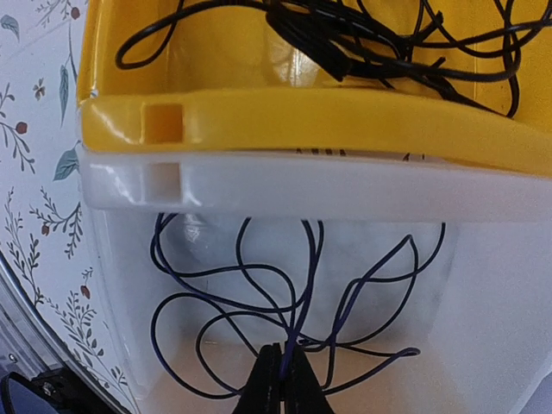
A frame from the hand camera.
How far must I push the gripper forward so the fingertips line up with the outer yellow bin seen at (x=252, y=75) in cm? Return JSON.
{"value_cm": 6}
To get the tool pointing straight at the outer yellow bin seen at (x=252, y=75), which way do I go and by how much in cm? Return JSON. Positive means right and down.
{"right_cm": -1, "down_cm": -9}
